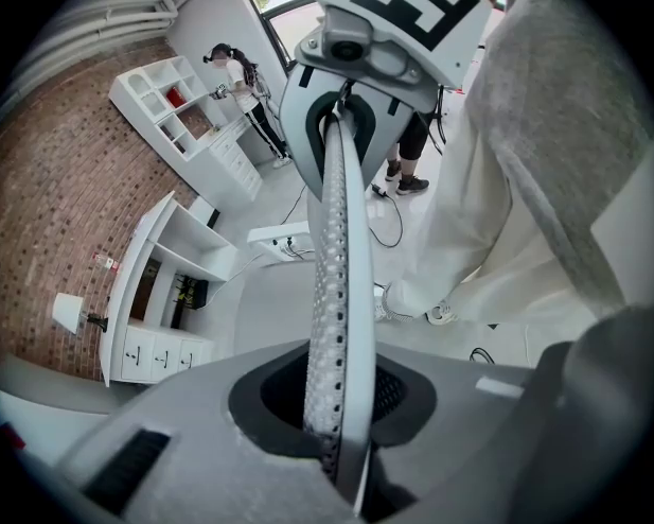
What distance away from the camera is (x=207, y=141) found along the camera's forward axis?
4.170ft

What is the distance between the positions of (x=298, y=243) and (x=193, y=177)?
1.433 metres

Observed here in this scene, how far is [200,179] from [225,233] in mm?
655

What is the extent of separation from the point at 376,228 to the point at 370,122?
3.318 ft

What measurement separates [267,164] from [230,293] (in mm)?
1846

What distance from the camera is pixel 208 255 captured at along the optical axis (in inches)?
53.34

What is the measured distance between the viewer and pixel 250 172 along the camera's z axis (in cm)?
159.0

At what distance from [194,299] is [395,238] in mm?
1776

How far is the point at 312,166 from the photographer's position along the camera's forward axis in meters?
0.114

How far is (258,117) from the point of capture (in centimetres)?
142.1

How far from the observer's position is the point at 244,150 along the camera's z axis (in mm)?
1895

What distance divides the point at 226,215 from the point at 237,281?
1.006 meters

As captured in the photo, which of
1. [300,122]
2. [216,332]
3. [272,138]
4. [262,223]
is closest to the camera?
[300,122]

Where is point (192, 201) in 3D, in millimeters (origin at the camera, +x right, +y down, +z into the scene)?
(-1542, -694, 1448)

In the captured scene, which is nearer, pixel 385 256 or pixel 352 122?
pixel 352 122

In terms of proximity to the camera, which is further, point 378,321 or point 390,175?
point 390,175

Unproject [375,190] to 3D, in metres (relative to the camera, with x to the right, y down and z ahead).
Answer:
(0.386, -0.567, 1.175)

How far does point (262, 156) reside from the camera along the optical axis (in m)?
2.017

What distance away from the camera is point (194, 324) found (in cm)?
117.0

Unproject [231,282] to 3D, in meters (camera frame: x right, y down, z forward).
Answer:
(-0.801, 0.176, 1.228)

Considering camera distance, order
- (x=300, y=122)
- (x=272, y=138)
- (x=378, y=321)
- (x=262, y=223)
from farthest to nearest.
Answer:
(x=272, y=138) > (x=262, y=223) > (x=378, y=321) > (x=300, y=122)

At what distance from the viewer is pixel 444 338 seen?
0.658 metres

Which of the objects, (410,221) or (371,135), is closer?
(371,135)
